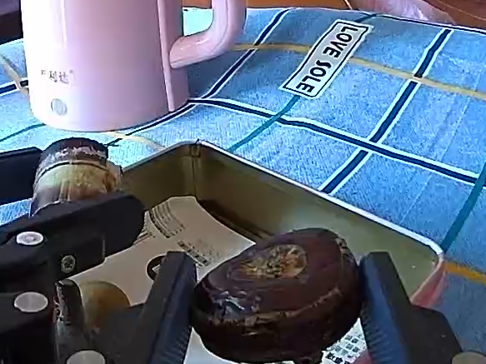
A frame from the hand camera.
How wide does the hand have to open to take the dark brown wrinkled fruit seen at (288, 297)? -> 3.8cm
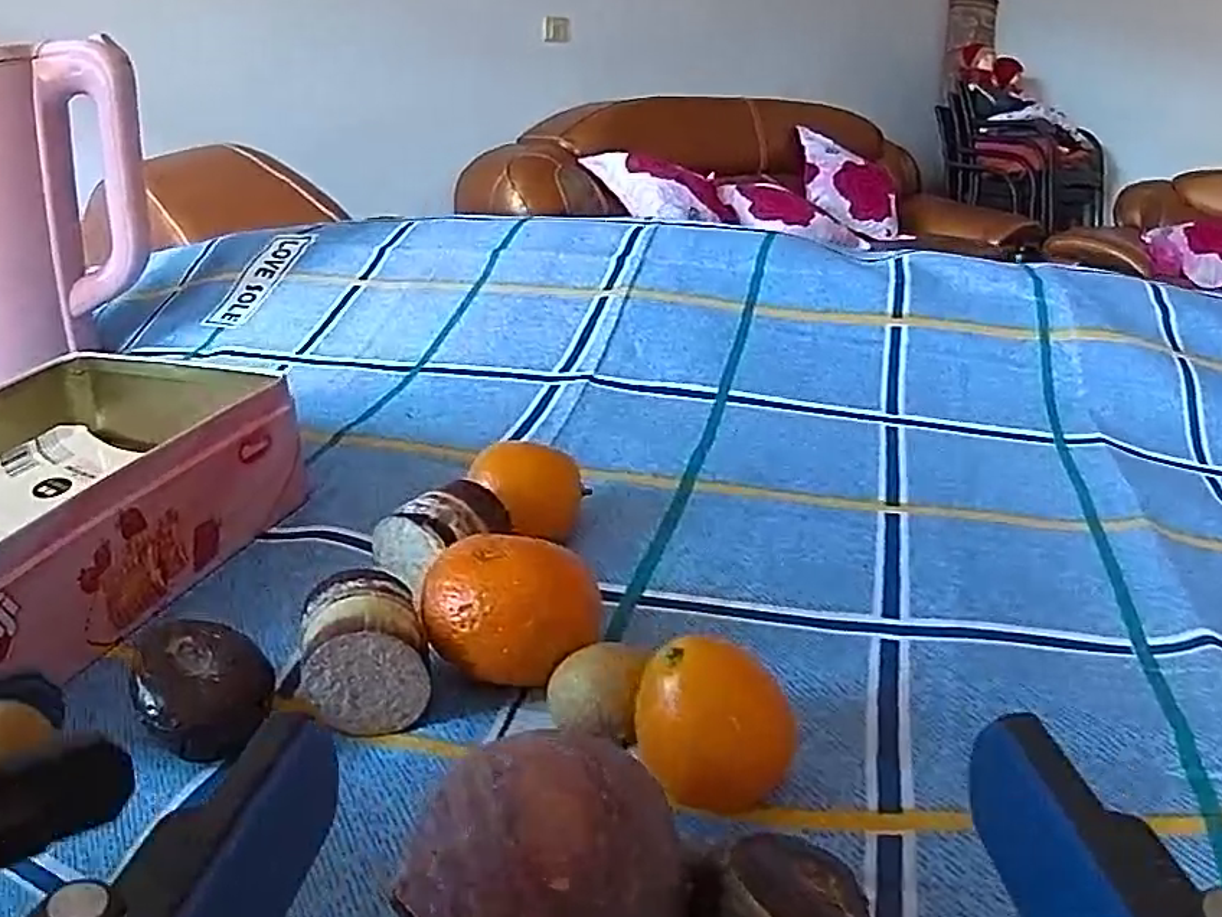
How wide does the hand have to open to take the small orange fruit seen at (506, 606)? -> 4.5cm
